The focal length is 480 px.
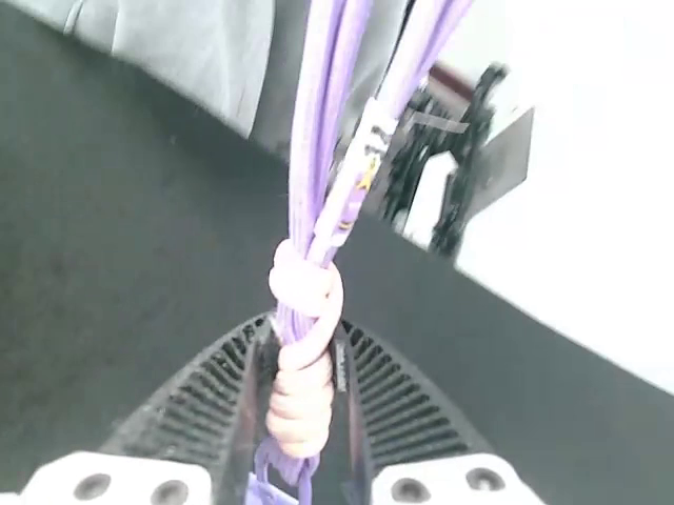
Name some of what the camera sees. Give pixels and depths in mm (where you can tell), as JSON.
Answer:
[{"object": "translucent purple pouch", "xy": [321, 147], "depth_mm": 104}, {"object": "pink knotted cord", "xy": [303, 300]}]

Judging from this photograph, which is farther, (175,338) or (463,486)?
(175,338)

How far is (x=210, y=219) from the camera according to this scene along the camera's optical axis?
0.376 meters

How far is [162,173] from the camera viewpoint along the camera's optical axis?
1.234ft

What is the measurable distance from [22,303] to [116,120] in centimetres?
15.7

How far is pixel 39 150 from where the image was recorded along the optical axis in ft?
1.136

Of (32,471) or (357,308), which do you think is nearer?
(32,471)

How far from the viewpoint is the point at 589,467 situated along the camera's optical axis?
425 millimetres

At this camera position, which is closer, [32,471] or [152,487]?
[152,487]

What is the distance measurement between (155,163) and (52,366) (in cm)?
16.5

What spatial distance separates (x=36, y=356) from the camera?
0.296m

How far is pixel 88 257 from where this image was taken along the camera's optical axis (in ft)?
1.086

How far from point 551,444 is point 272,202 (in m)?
0.321

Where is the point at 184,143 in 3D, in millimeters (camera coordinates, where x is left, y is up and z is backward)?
(121, 86, -394)

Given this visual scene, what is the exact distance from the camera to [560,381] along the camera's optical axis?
1.473 feet

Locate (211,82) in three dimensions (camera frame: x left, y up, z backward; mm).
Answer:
(104, 142, -412)

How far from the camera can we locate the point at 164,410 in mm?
90

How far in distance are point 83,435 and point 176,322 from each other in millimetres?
87
